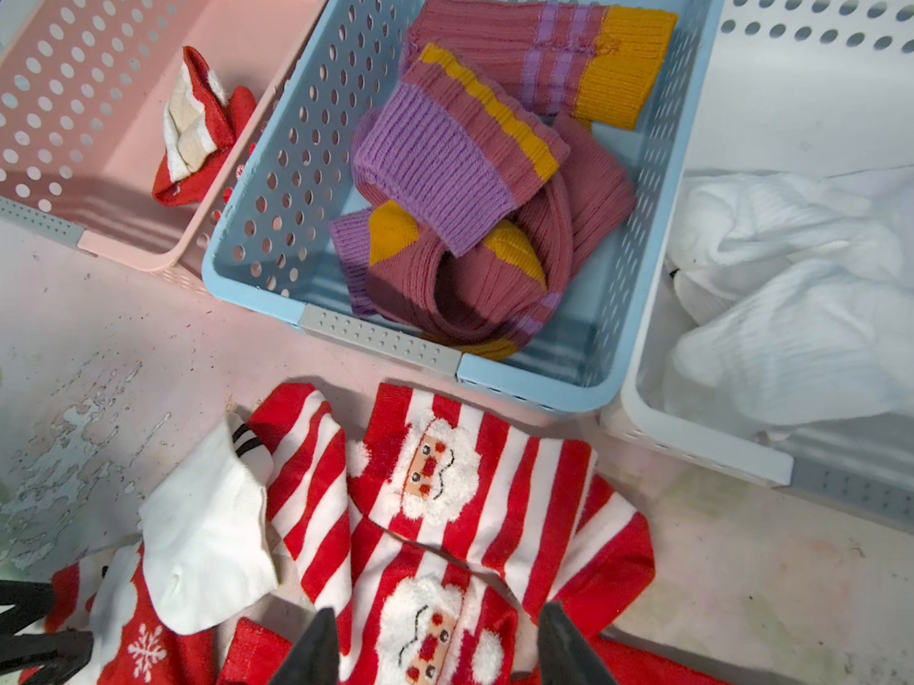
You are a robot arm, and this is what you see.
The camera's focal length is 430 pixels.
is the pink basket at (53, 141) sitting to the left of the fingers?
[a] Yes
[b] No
a

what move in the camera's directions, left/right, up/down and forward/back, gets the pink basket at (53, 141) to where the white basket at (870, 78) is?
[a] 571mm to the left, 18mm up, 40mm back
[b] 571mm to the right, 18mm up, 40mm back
b

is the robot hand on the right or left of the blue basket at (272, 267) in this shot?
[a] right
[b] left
a

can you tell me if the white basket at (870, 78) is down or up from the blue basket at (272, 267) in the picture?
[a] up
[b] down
a

